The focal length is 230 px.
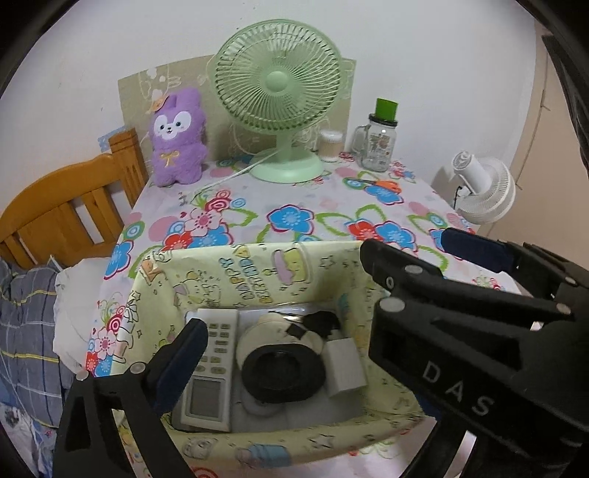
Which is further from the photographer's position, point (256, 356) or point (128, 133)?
point (128, 133)

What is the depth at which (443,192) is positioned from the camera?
0.828m

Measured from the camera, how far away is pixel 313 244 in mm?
186

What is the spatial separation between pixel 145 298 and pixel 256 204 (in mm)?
272

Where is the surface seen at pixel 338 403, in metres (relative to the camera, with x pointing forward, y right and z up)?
(0.174, 0.038, -0.134)

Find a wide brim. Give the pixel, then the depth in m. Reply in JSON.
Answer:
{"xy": [284, 373], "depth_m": 0.171}

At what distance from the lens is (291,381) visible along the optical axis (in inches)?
6.58

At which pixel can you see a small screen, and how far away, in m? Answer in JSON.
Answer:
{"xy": [207, 398], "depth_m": 0.153}

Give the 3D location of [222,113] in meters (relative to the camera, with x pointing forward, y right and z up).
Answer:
(0.445, -0.178, 0.346)

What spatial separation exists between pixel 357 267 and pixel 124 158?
569 millimetres

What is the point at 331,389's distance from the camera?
6.55 inches

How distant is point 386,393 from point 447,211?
1.483ft

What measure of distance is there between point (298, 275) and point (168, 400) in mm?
151

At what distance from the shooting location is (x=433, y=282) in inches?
2.64

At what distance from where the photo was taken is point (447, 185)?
80.4cm

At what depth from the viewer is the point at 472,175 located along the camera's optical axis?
563mm

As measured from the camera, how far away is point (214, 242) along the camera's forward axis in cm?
32.0

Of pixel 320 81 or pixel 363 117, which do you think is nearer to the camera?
pixel 320 81

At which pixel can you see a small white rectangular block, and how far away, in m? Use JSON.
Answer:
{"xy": [344, 362], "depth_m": 0.168}
